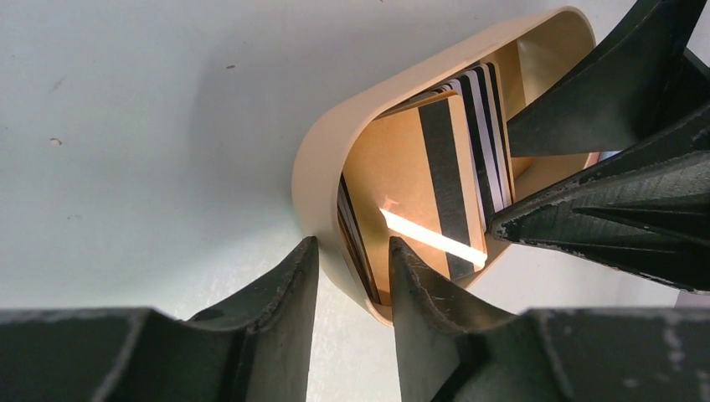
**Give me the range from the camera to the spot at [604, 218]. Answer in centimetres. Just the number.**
13.9

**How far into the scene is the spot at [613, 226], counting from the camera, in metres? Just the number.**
0.141

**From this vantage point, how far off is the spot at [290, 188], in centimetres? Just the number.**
16.0

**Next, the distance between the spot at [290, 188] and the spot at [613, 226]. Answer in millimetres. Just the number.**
133

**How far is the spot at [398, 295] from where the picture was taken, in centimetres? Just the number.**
11.0

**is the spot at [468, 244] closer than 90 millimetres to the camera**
No.

